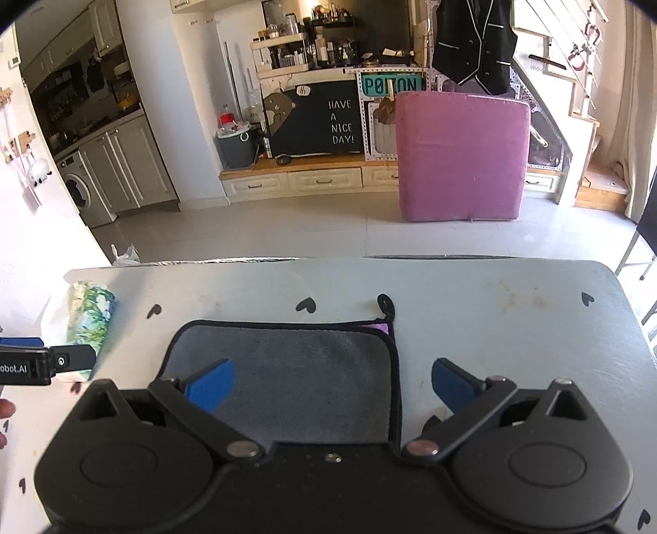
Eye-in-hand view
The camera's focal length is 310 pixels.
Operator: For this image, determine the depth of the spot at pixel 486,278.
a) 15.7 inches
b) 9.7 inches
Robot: a
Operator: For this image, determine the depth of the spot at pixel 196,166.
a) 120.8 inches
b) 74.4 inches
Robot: b
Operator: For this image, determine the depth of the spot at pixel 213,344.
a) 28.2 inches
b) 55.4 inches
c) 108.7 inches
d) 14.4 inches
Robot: d
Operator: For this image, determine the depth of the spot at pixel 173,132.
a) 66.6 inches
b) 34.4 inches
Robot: a
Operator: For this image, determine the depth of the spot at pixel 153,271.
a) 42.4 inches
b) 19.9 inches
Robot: b
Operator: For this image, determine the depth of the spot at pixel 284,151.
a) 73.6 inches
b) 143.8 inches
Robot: a
